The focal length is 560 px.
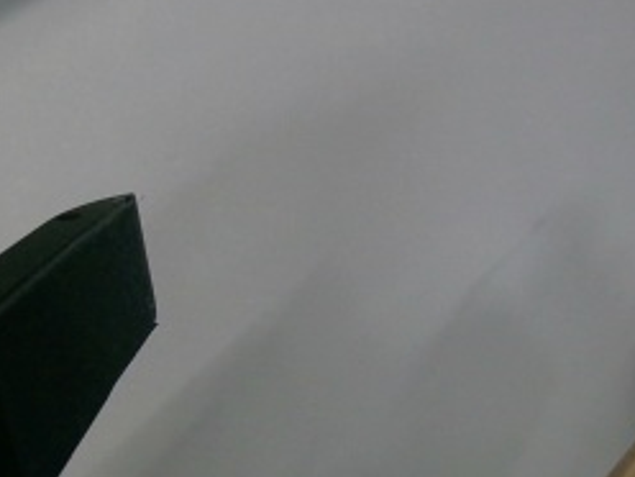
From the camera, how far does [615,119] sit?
5.60 inches

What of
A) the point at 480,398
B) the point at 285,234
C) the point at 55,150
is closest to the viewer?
the point at 480,398

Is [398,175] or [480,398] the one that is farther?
[398,175]

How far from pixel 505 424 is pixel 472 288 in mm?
31

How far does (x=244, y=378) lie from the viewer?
4.90 inches

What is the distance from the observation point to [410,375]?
0.394 feet

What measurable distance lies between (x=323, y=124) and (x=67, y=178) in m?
0.070

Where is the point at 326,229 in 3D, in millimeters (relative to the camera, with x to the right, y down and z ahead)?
(2, -2, 138)

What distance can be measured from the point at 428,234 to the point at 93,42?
0.391 ft

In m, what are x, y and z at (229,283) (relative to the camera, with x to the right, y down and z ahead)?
(-0.021, 0.011, 0.135)

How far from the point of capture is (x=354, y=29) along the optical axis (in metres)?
0.166

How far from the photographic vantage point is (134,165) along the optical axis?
154 mm

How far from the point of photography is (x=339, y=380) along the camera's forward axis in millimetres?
122

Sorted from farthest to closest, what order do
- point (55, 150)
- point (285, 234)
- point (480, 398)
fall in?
point (55, 150), point (285, 234), point (480, 398)

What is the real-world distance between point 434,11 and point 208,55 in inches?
2.72

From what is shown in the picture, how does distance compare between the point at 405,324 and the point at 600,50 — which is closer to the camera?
the point at 405,324

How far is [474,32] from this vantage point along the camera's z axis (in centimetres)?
16.0

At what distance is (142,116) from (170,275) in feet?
0.166

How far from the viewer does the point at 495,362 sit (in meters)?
0.119

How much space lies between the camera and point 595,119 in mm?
143

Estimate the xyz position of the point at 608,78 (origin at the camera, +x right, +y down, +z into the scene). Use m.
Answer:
(0.081, -0.045, 0.148)

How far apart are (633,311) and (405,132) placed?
7.2 centimetres

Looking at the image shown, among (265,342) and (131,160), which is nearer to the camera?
(265,342)
